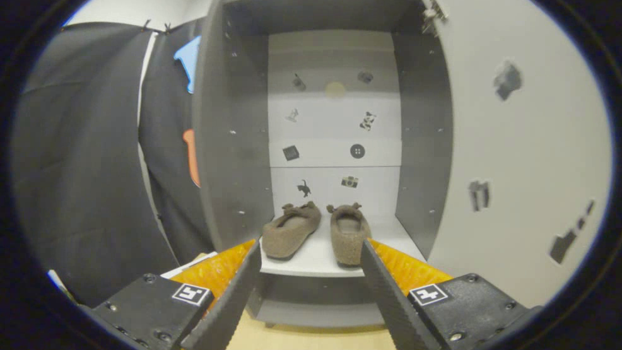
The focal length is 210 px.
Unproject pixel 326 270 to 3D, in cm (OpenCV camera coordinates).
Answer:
(2.7, 18.7, 31.8)

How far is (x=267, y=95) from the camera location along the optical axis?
0.50m

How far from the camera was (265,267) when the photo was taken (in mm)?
331

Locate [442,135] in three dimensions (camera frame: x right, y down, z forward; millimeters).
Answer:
(213, -72, 280)

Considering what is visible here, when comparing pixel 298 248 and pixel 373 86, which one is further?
pixel 373 86

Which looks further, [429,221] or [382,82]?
[382,82]

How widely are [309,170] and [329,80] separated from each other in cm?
27.7

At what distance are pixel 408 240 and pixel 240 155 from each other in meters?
0.40

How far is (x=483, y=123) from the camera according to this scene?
184 mm

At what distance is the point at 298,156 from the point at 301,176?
0.06 m

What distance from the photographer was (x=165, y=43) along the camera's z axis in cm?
66.3

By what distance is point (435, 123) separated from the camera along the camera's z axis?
0.30 metres

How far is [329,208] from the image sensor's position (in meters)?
0.54

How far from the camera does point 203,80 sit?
0.23 m

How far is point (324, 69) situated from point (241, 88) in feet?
0.83

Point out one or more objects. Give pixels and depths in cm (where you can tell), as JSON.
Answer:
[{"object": "cabinet door", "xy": [523, 142]}, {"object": "grey shoe cabinet", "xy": [233, 137], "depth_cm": 32.7}]

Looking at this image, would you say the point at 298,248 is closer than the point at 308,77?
Yes

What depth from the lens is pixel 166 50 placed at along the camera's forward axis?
2.216 ft
